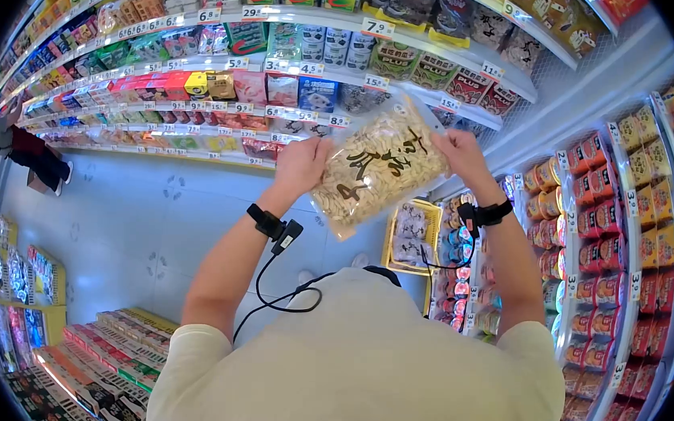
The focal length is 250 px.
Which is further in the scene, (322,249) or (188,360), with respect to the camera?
(322,249)

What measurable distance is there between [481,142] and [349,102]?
69.0cm

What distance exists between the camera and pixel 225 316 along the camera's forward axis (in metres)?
0.332

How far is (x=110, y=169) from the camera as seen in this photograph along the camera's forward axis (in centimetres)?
150.5

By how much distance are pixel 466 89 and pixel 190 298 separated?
1102mm

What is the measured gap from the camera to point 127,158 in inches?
60.60

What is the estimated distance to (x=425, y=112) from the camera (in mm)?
433

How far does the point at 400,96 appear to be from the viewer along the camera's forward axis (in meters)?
0.440

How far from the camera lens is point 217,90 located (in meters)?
0.924

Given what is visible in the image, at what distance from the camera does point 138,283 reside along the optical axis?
4.641 ft

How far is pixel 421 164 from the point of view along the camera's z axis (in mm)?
424

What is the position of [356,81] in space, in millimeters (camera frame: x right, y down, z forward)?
(76, -508, 872)

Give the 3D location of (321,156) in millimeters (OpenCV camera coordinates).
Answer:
(-28, -100, 443)

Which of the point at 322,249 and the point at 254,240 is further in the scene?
the point at 322,249

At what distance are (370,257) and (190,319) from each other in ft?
4.830

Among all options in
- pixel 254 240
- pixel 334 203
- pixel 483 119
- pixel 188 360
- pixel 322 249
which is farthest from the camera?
pixel 322 249

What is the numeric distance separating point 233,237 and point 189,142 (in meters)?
1.433

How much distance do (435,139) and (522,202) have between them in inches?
36.13

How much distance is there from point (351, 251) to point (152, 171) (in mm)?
1727

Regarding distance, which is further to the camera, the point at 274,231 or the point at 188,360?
the point at 274,231

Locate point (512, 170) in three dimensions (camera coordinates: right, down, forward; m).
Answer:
(0.924, -0.216, 1.051)

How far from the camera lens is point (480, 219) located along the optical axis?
1.351 ft

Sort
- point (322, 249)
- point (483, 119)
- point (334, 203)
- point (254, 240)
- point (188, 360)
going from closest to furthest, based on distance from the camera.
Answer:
point (188, 360), point (254, 240), point (334, 203), point (483, 119), point (322, 249)
